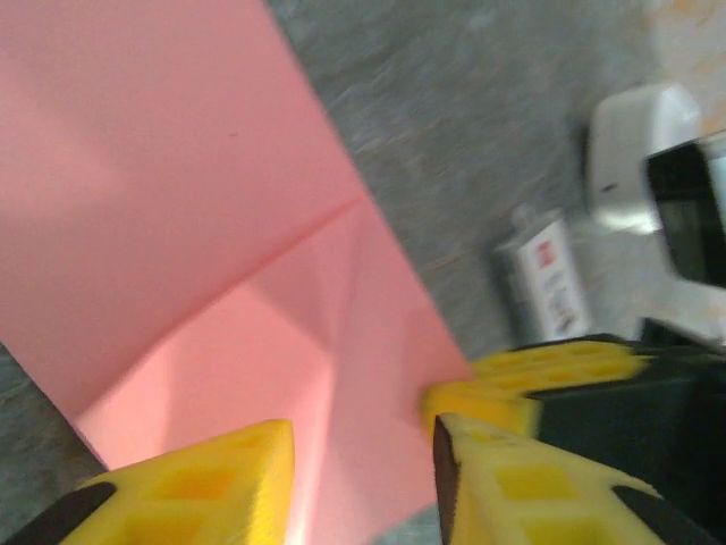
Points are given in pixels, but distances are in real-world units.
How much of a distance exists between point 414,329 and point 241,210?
6.6 centimetres

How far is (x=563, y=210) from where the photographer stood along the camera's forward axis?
27.7cm

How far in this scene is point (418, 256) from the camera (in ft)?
0.598

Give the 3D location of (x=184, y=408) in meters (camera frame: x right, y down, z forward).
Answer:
(-0.044, 0.034, 0.113)

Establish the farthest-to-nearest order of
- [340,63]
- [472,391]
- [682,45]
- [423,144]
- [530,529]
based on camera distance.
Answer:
[682,45] → [423,144] → [340,63] → [472,391] → [530,529]

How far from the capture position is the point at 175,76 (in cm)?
12.1

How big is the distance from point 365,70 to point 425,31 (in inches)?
1.99

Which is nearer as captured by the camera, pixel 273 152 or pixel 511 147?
pixel 273 152

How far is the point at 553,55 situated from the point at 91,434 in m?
0.324

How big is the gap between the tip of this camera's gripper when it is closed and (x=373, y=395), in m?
0.048

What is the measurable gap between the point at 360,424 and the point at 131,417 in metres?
0.066

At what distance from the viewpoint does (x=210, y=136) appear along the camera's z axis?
0.411 feet

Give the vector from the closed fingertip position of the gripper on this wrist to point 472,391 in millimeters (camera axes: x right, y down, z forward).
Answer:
(32, 0, 36)

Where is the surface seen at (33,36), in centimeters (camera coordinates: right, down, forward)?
(-7.4, -5.4, 10.2)

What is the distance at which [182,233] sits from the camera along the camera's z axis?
0.389ft

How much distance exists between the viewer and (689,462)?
113 mm

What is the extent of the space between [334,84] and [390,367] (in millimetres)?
102

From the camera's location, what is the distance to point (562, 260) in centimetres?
24.4

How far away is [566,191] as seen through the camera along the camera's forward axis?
0.284m

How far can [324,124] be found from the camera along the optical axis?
0.147 m

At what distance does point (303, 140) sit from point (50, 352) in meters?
0.090

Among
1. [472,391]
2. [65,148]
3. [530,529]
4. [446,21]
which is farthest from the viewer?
[446,21]

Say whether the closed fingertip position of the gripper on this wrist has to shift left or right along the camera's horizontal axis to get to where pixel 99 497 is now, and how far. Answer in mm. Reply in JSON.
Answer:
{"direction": "left", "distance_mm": 37}

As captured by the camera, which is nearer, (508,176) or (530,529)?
(530,529)

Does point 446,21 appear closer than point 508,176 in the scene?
Yes

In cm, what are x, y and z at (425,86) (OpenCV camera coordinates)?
(3.0, -8.3, 19.7)

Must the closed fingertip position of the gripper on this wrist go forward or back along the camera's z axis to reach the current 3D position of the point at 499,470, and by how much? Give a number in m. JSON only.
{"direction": "back", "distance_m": 0.025}
